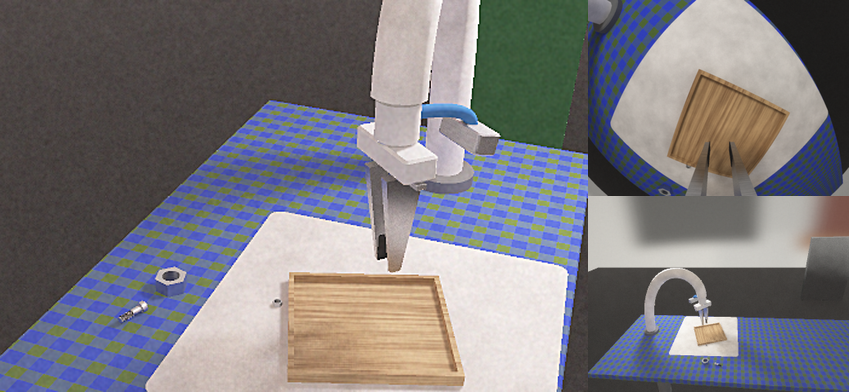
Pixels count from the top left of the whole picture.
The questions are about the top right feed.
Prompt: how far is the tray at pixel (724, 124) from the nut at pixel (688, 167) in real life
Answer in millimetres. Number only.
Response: 127

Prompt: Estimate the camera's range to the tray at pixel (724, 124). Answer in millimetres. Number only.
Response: 202

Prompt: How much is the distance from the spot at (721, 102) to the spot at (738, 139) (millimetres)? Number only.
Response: 76

